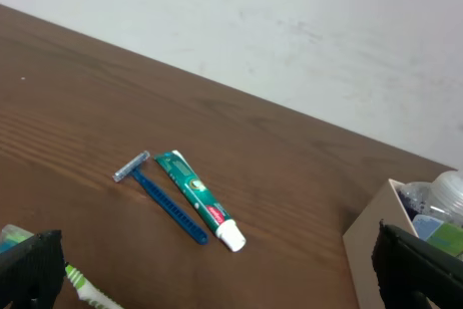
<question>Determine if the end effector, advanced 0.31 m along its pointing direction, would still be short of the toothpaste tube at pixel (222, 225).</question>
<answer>No.</answer>
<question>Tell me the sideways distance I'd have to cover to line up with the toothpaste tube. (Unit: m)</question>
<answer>Right 0.009 m.</answer>
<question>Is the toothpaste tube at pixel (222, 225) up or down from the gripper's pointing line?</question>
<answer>Down.</answer>
